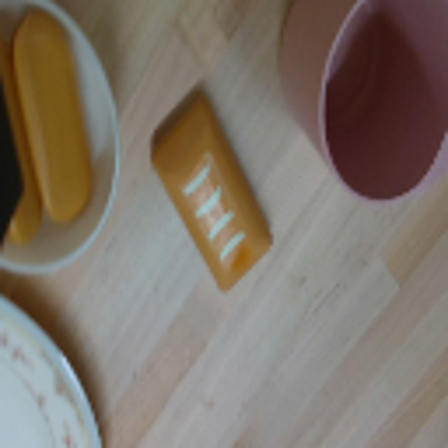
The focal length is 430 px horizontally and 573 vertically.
From the camera's viewpoint, the closer of the wooden table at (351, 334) and the small bowl is the small bowl.
The breadth of the orange pastry is about 5 centimetres.
The camera depth at the pink mug is 31 centimetres.
